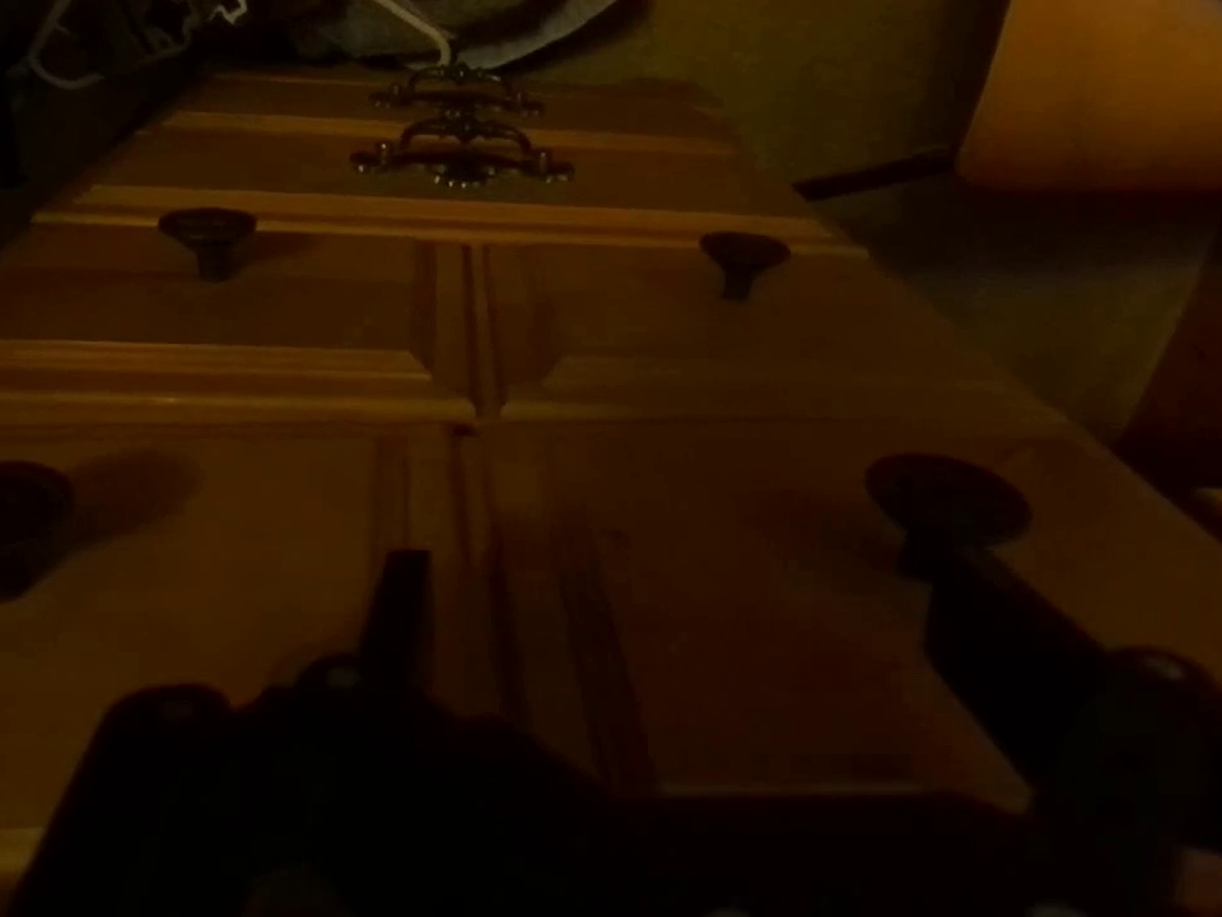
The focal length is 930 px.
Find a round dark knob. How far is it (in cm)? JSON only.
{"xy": [208, 227], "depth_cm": 30.6}
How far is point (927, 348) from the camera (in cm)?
31.8
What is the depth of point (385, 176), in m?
0.433
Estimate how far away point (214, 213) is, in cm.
31.7
